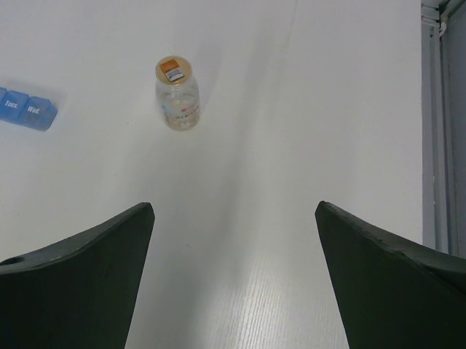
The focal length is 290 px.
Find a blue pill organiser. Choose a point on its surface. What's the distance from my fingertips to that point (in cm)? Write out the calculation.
Where the fingertips would meet: at (234, 208), depth ~ 14.9 cm
Blue pill organiser: at (31, 112), depth ~ 35.0 cm
Forward = object depth - fingertip depth = 35.0 - 14.9 = 20.1 cm
Right of the fingertips ~ -25.3 cm
Down from the fingertips ~ -9.6 cm
Total distance = sqrt(forward**2 + right**2 + down**2) = sqrt(20.1**2 + (-25.3)**2 + (-9.6)**2) = 33.7 cm
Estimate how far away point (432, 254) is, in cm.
7.9
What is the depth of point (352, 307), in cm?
10.6
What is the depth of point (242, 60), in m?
0.424
